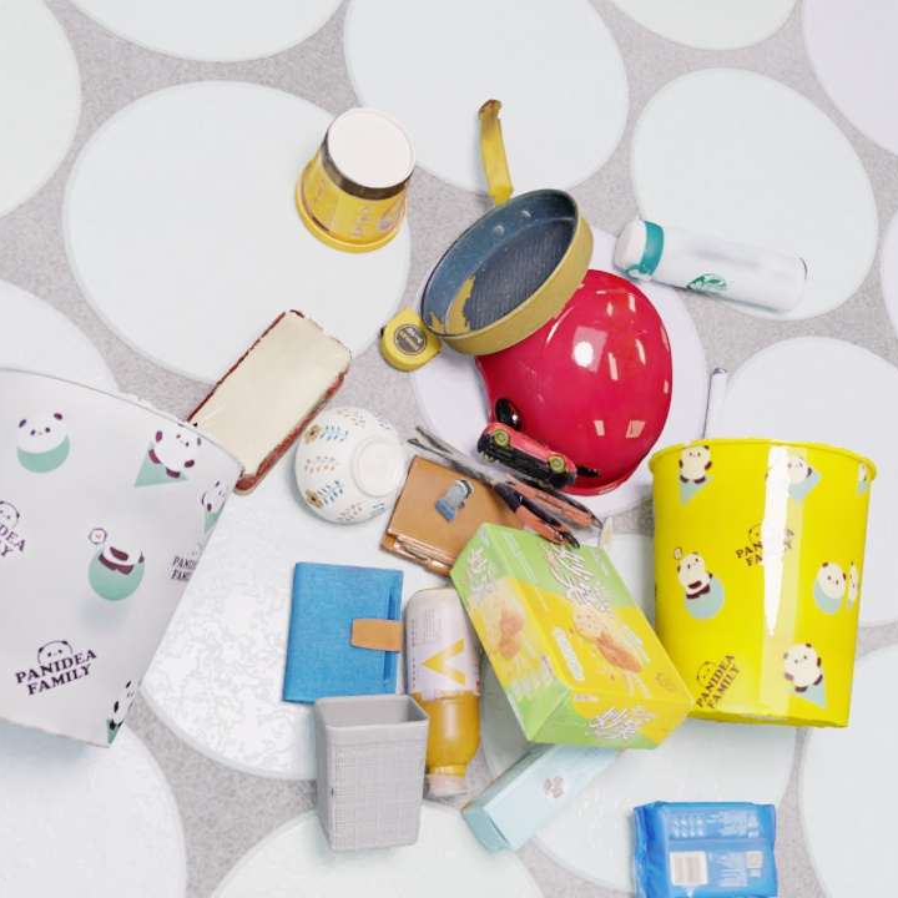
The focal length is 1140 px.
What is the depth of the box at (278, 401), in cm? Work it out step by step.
Edge pixels: (351, 353), (235, 486)
Actual span parallel to the image plane ~ 16.8 cm
Span in pixels = sqrt((351 - 235)**2 + (486 - 353)**2) = 176 px
Depth = focal length * actual span / span in pixels = 1140 * 16.8 / 176 = 108.8 cm
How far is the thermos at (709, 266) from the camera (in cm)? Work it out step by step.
Edge pixels: (617, 243), (804, 289)
Actual span parallel to the image plane ~ 22.4 cm
Span in pixels = sqrt((804 - 617)**2 + (289 - 243)**2) = 193 px
Depth = focal length * actual span / span in pixels = 1140 * 22.4 / 193 = 132.3 cm
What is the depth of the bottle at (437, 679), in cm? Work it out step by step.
Edge pixels: (442, 587), (442, 798)
Actual span parallel to the image plane ~ 19.7 cm
Span in pixels = 798 - 587 = 211 px
Depth = focal length * actual span / span in pixels = 1140 * 19.7 / 211 = 106.4 cm
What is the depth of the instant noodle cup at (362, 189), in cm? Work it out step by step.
Edge pixels: (354, 108), (354, 253)
Actual span parallel to the image plane ~ 15.0 cm
Span in pixels = 253 - 108 = 145 px
Depth = focal length * actual span / span in pixels = 1140 * 15.0 / 145 = 117.9 cm
